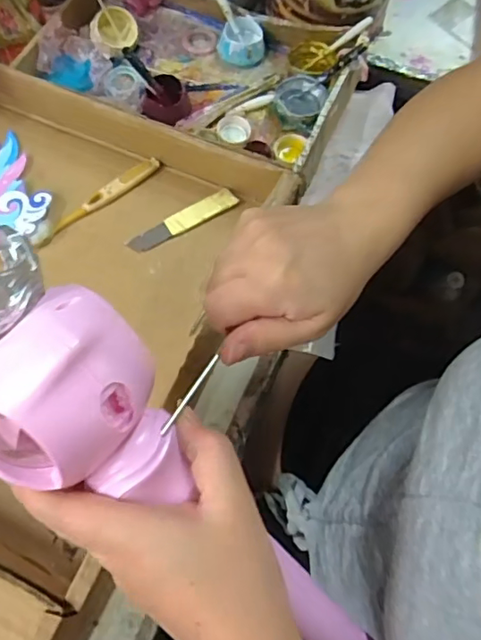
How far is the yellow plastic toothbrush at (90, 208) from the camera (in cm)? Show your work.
Opposite edges: (34, 243), (160, 162)
Actual size across the view ~ 13.3 cm
Size in the image = sqrt((160 - 34)**2 + (243 - 162)**2) = 150 px
Focal length ~ 550 px
Distance from the camera = focal length * actual size / size in the image = 550 * 13.3 / 150 = 48.8 cm
